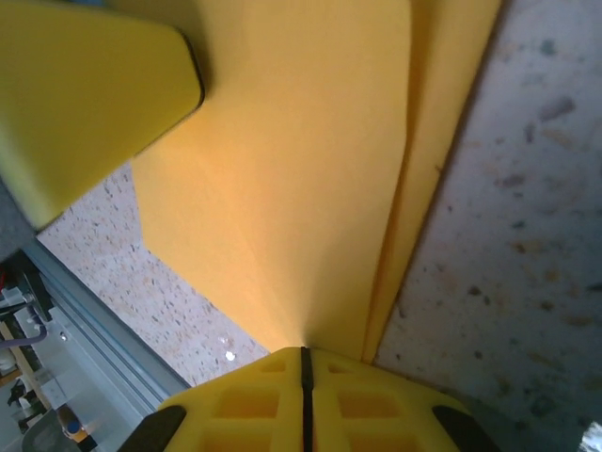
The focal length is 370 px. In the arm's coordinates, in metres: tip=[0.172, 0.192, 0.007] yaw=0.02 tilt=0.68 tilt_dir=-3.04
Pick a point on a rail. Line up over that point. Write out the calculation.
Rail: at (86, 311)
Going straight down, the gripper lands at: (315, 359)
Offset right in the picture ≈ -0.216 m
Offset up in the picture ≈ -0.108 m, ignoring height (the point only appears above the landing spot because of the viewpoint)
Picture right, in the arm's axes = (cos(yaw), sin(yaw)) = (cos(0.02), sin(0.02)) = (1.000, 0.020)
Picture up, in the arm's axes = (-sin(yaw), cos(yaw)) = (-0.020, 1.000)
Move = offset right × picture right + offset up × picture up = -0.216 × (1.000, 0.020) + (-0.108) × (-0.020, 1.000) = (-0.214, -0.112) m
Goal = tip + move = (0.172, 0.192) + (-0.214, -0.112) = (-0.042, 0.080) m
Length of the move = √((-0.214)² + (-0.112)²) = 0.242 m
Lined up before the move (within 0.02 m)? 0.242 ≥ 0.02, so no
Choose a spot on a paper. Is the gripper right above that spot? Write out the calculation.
Paper: at (301, 189)
Going straight down, the gripper lands at: (315, 359)
Offset right in the picture ≈ -0.002 m
Offset up in the picture ≈ 0.047 m
Picture right, in the arm's axes = (cos(yaw), sin(yaw)) = (cos(0.02), sin(0.02)) = (1.000, 0.020)
Picture up, in the arm's axes = (-sin(yaw), cos(yaw)) = (-0.020, 1.000)
Move = offset right × picture right + offset up × picture up = -0.002 × (1.000, 0.020) + 0.047 × (-0.020, 1.000) = (-0.003, 0.047) m
Goal = tip + move = (0.172, 0.192) + (-0.003, 0.047) = (0.169, 0.239) m
Length of the move = √((-0.003)² + 0.047²) = 0.047 m
Lined up (within 0.02 m)? 0.047 ≥ 0.02, so no
